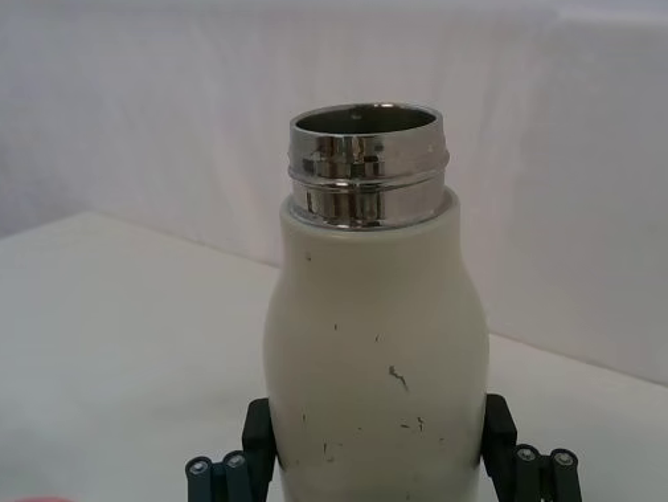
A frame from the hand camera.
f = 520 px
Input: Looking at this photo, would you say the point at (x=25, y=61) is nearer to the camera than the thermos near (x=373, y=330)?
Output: no
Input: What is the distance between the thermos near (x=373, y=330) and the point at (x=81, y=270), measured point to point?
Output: 0.583 meters
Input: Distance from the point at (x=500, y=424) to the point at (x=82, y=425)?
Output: Best guess: 0.338 meters.
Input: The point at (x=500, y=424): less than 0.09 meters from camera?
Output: no
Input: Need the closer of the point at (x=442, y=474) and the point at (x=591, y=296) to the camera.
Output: The point at (x=442, y=474) is closest.
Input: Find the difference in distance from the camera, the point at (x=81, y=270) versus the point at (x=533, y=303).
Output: Depth difference is 0.154 meters.
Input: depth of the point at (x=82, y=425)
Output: Around 0.387 meters.
